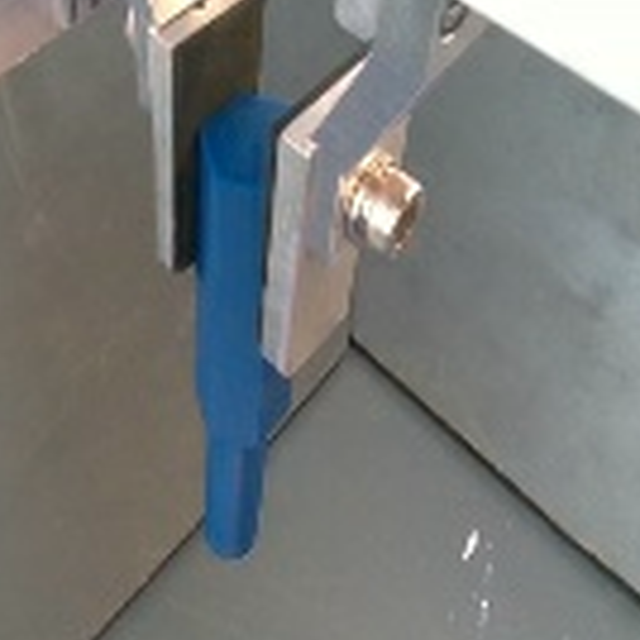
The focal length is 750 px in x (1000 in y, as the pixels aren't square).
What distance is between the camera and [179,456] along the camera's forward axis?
40.9cm

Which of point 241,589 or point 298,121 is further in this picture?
point 241,589

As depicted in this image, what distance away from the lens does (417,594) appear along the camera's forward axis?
417mm

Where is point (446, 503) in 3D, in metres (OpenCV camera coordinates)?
(0.073, 0.082, 0.450)

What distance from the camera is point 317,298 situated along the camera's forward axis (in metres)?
0.145

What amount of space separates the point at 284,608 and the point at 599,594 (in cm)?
17.4

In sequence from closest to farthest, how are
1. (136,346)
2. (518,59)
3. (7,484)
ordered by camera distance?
1. (7,484)
2. (136,346)
3. (518,59)

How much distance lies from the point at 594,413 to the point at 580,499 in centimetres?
3.7

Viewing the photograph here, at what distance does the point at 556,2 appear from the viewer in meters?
0.077

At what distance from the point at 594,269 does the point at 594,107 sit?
68mm

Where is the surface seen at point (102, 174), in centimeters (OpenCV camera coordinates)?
(-11.4, -5.8, 38.8)

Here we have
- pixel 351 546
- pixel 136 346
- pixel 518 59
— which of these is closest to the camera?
pixel 136 346

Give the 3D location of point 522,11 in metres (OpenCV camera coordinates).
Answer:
(0.019, -0.022, 0.078)

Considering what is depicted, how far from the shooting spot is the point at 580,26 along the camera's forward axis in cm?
7.6

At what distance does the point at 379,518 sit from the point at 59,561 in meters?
0.184

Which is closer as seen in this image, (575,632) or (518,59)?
(575,632)

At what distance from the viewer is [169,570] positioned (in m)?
0.406

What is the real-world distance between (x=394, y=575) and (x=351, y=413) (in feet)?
0.289

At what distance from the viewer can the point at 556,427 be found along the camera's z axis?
0.448 metres

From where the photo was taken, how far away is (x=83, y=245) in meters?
0.379

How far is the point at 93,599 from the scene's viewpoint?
0.371 metres

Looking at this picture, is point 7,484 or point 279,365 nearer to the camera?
point 279,365

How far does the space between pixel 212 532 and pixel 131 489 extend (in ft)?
0.656
